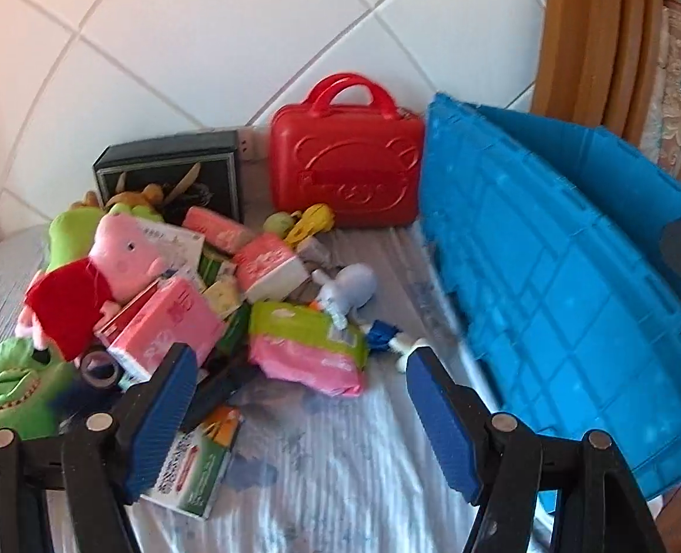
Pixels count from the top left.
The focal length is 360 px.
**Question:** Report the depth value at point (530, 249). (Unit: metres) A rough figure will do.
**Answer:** ~0.31 metres

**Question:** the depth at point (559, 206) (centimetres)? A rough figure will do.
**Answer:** ~27 centimetres

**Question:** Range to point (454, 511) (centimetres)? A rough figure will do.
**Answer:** ~34 centimetres

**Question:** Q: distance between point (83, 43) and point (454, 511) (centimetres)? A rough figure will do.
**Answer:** ~96 centimetres

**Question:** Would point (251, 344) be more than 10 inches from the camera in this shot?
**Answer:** Yes

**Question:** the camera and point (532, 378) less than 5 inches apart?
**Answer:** No

